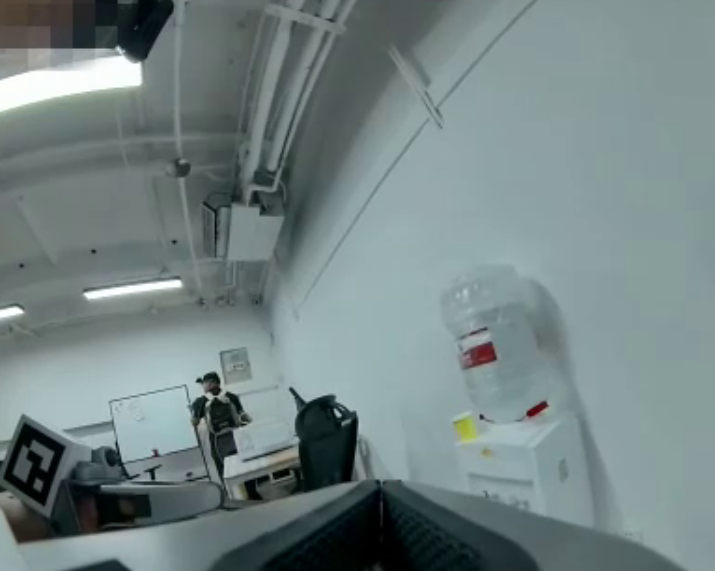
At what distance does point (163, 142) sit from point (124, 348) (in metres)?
3.043

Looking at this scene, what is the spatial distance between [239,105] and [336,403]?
2.563 m

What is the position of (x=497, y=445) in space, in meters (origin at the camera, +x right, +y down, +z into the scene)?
(0.372, 0.416, 0.614)

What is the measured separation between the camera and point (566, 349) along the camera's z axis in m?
0.712

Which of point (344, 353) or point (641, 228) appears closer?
point (641, 228)

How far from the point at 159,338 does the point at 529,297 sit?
4.739 m

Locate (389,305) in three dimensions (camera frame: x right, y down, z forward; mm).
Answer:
(178, 109, 1583)

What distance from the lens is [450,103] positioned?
1096 millimetres

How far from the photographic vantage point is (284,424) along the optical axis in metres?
2.092

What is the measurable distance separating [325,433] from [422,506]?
1129 millimetres

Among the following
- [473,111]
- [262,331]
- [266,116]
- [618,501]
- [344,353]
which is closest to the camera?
[618,501]

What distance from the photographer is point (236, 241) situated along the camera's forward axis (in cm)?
287.3

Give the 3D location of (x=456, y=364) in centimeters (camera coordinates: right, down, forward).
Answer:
(42.9, 33.7, 113.7)

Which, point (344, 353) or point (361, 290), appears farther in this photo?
point (344, 353)

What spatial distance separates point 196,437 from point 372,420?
9.935 ft

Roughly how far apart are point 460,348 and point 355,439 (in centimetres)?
85.7

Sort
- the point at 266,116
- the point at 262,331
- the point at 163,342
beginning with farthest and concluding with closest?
1. the point at 262,331
2. the point at 163,342
3. the point at 266,116

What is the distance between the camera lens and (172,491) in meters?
0.166

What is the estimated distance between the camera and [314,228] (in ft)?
8.287

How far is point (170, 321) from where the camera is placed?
13.198 ft

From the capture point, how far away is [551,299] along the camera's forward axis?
2.506 feet

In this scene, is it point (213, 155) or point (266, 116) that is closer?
point (266, 116)

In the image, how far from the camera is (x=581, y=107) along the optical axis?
0.640 m
